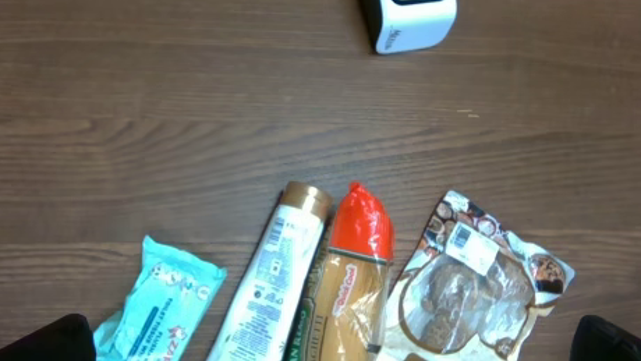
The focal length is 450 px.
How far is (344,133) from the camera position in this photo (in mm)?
499

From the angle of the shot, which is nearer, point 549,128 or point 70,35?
point 70,35

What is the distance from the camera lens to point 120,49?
0.477m

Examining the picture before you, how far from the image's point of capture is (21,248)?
0.413m

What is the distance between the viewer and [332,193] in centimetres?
47.9

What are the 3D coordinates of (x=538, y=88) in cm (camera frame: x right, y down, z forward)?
(27.3, -11.5, 56.1)

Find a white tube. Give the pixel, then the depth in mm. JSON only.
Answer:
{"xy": [265, 319], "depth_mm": 402}

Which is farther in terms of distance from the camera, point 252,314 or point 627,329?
point 627,329

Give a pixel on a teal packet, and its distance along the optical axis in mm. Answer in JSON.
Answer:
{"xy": [160, 319], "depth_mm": 392}

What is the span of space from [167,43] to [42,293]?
276mm

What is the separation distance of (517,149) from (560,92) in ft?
0.350

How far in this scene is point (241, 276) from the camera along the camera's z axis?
44.1 cm

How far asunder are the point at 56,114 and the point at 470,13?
491mm

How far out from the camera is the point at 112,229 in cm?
43.1

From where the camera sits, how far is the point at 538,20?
1.929ft

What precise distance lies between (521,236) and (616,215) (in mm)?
134

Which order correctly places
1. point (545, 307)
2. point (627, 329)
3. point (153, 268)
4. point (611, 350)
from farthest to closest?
point (627, 329)
point (545, 307)
point (153, 268)
point (611, 350)

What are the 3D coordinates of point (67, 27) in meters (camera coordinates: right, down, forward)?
(-0.265, -0.161, 0.473)

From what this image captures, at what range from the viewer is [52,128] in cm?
44.5
